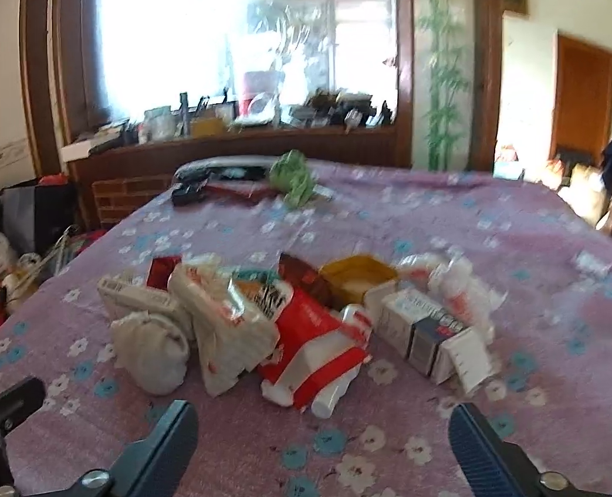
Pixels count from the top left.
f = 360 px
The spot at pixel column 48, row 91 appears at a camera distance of 121 centimetres.
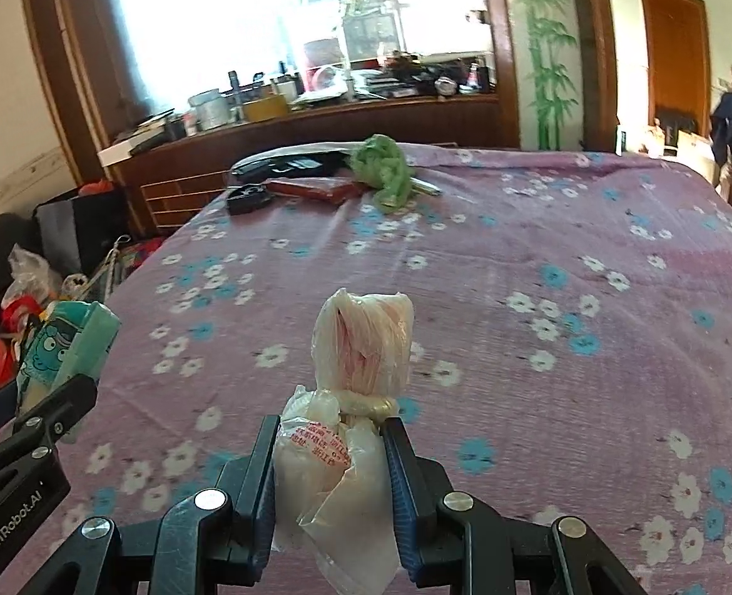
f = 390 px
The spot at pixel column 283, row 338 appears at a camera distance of 29 centimetres.
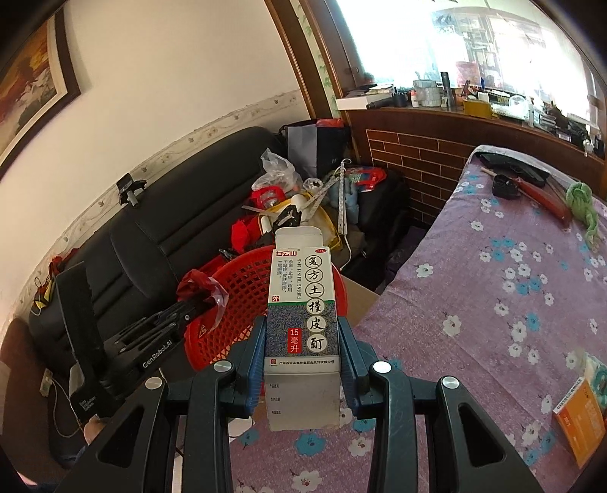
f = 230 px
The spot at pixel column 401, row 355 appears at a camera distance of 20 centimetres.
